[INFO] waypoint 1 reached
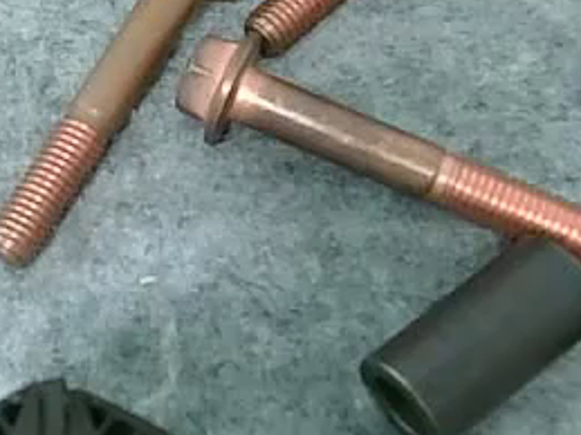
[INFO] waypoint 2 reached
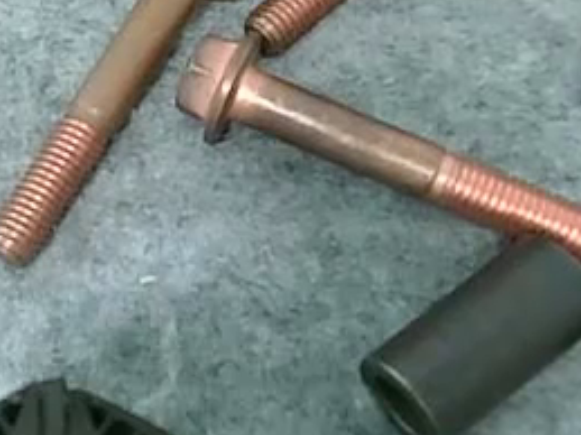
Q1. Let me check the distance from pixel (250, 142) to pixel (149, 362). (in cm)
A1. 4.5 cm

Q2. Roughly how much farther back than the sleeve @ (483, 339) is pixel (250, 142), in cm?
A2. 2.8 cm

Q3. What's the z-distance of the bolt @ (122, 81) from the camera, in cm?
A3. 17.7 cm

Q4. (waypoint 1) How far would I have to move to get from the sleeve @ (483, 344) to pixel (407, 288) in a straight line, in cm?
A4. 2.2 cm

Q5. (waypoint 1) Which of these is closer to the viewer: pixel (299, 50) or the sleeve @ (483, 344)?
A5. The sleeve @ (483, 344)

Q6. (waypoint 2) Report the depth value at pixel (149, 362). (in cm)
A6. 16.6 cm

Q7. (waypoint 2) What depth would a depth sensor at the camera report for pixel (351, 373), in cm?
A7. 16.8 cm

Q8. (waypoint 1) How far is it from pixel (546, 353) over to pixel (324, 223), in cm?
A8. 4.2 cm

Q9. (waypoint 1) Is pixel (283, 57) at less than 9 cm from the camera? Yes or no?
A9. No

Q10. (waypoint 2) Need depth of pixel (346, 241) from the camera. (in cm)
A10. 17.8 cm

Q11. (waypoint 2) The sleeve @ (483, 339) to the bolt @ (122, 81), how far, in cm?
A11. 7.4 cm

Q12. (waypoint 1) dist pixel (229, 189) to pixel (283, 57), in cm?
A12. 2.9 cm

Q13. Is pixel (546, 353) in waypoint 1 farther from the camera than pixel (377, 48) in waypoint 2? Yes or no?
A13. No

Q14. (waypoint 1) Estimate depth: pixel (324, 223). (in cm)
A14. 17.9 cm

